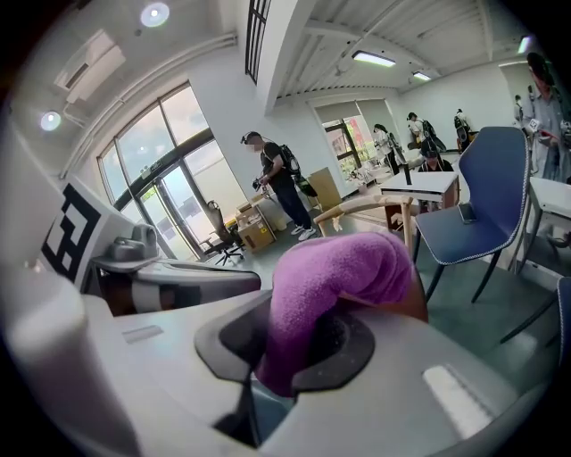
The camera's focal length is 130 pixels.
depth at point <243, 202> = 3.0 metres
depth at point <164, 248> = 2.7 metres
depth at point <250, 121> = 2.4 metres
depth at point <349, 108> = 3.0 metres
